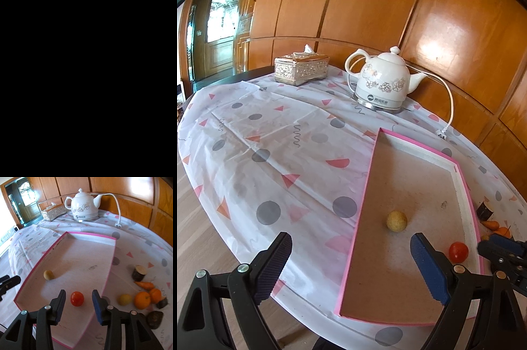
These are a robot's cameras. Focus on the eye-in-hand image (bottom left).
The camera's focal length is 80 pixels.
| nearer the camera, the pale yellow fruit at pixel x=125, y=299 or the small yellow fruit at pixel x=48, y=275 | the pale yellow fruit |
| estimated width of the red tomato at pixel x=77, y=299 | 27mm |
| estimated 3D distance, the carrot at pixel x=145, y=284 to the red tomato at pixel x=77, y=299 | 172mm |
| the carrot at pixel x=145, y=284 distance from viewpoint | 152mm |
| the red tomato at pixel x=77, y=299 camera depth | 147mm |
